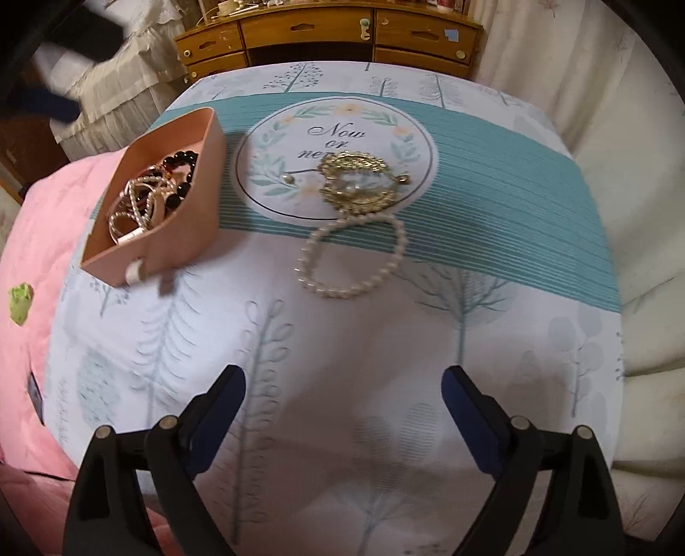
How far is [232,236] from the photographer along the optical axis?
19.3cm

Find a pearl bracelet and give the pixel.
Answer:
(351, 261)

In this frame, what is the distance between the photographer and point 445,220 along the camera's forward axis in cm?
19.2

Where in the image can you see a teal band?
[513, 180]

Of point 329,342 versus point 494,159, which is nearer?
point 329,342

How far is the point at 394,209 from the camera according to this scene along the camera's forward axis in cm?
19.6

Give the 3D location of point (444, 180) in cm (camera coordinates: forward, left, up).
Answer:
(20.7, -9.0, 10.2)

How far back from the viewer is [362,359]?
16.0 centimetres

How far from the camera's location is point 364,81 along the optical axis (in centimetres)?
27.5

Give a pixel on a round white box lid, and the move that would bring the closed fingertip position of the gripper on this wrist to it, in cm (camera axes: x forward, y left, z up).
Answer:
(274, 170), offset (8.6, 6.4, 15.0)

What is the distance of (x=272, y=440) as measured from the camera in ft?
0.471

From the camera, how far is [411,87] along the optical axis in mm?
269

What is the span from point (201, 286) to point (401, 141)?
0.742ft

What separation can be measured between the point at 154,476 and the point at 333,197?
0.672 ft

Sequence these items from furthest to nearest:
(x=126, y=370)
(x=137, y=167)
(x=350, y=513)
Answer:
(x=137, y=167) > (x=126, y=370) > (x=350, y=513)

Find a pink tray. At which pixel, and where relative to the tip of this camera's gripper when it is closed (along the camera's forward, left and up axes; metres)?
(188, 231), offset (0.034, 0.114, 0.083)

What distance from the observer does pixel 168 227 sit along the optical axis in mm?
146

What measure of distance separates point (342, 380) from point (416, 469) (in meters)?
0.077

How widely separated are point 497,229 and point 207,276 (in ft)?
0.780

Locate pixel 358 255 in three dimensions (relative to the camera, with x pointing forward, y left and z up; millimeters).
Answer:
(183, -11, 27)

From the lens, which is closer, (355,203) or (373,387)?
(373,387)

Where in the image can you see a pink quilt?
(51, 223)
